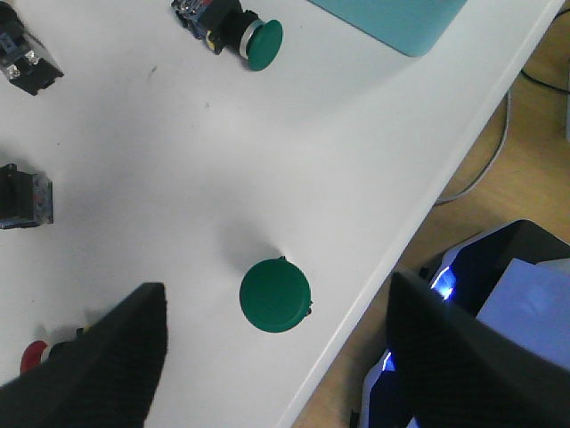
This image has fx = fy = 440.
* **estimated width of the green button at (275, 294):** 0.04 metres
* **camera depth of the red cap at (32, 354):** 0.28 metres
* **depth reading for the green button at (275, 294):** 0.23 metres
